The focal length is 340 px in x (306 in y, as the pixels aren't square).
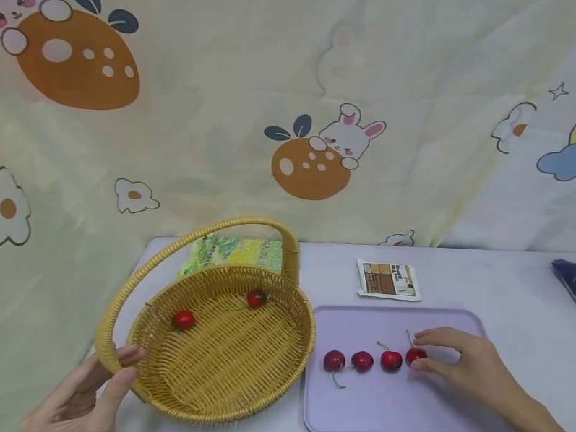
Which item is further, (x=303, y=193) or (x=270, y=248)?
(x=270, y=248)

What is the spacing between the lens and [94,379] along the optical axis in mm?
382

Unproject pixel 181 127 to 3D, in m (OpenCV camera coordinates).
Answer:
(-0.152, -0.142, 0.520)

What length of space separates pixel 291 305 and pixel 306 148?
0.952 ft

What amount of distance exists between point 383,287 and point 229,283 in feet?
0.921

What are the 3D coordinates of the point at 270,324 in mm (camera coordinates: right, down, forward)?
(-29, 202, 562)

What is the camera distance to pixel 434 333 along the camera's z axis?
0.447m

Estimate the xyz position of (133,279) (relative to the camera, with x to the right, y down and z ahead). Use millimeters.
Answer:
(-137, 64, 320)

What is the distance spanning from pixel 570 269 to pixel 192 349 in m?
0.714

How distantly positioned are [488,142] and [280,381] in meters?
0.523

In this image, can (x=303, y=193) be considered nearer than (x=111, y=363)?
No

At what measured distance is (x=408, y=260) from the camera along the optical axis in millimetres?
663

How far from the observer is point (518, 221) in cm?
63.0

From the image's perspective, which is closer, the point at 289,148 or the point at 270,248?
the point at 289,148

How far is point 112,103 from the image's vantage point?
0.496 meters

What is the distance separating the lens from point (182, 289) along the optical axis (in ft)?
1.845

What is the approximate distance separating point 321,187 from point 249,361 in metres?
0.329

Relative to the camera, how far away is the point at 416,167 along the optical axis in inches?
21.61

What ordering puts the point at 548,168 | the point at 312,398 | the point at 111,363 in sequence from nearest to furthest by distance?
the point at 111,363 < the point at 312,398 < the point at 548,168

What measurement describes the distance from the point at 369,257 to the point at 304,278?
14.4 cm

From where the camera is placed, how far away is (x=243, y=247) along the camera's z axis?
2.224 feet

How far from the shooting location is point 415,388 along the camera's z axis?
46.9cm

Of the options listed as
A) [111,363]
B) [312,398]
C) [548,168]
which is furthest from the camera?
[548,168]
